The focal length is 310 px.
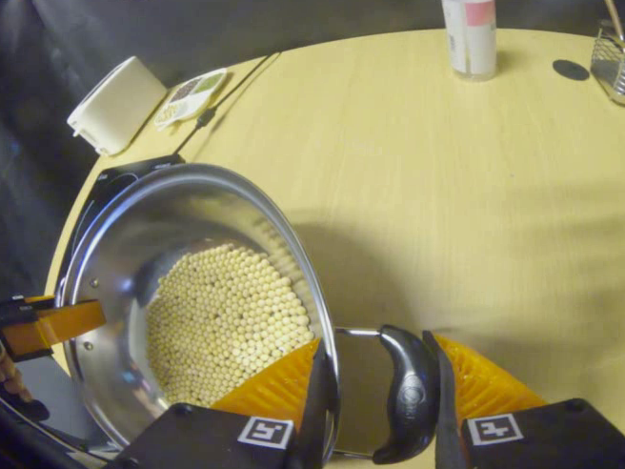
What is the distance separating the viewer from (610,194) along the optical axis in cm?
18.6

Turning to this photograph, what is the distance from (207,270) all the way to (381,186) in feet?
0.613

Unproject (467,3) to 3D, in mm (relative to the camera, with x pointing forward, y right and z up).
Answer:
(197, 143, 273)

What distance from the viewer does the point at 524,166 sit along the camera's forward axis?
9.35 inches

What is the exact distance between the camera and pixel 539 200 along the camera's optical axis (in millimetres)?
220

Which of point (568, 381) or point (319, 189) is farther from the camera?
point (319, 189)

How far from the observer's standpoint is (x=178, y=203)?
0.222 m

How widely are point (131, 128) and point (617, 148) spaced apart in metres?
0.839

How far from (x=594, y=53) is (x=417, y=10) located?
29.5 centimetres

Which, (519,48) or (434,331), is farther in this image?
(519,48)

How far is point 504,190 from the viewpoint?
0.239 metres

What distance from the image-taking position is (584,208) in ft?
0.644

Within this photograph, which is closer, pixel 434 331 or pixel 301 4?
pixel 434 331

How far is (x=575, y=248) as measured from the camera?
19.0cm

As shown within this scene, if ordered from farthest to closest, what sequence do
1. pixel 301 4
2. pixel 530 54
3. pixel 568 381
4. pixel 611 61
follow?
pixel 301 4
pixel 530 54
pixel 611 61
pixel 568 381

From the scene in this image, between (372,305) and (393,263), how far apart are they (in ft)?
0.149

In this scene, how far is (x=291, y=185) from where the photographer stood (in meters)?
0.340

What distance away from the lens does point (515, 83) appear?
277 mm

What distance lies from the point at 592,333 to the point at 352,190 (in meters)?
0.275

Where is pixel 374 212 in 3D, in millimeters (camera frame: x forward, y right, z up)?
(284, 59, 24)

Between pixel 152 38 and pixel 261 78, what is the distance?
0.323m

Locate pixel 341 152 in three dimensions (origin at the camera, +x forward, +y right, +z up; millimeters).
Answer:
(332, 31, 104)

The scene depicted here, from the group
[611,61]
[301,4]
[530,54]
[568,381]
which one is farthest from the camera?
[301,4]
